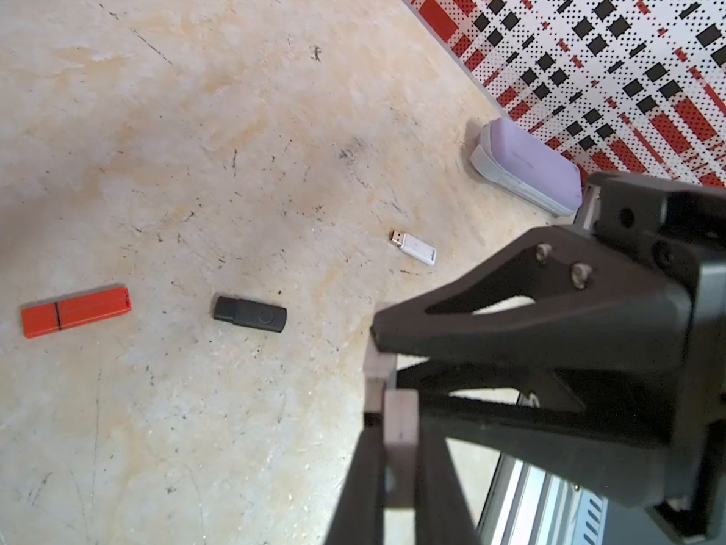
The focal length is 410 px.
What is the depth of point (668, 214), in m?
0.12
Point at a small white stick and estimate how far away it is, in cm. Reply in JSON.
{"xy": [412, 248], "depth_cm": 43.1}
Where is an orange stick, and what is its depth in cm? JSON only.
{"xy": [75, 311], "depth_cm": 26.4}
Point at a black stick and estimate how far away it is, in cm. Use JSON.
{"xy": [249, 311], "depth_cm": 32.0}
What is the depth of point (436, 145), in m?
0.52
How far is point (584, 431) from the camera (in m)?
0.12
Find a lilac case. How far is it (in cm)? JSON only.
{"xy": [526, 166], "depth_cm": 53.1}
